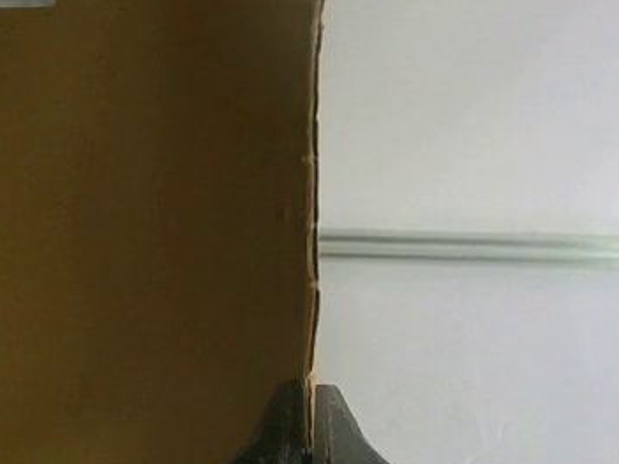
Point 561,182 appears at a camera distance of 0.754 m.
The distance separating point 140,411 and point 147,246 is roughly 0.039 m.
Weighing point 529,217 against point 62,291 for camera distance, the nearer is point 62,291.
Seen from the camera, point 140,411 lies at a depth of 0.159 m.
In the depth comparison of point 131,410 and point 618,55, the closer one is point 131,410.
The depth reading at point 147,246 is 0.162 m.
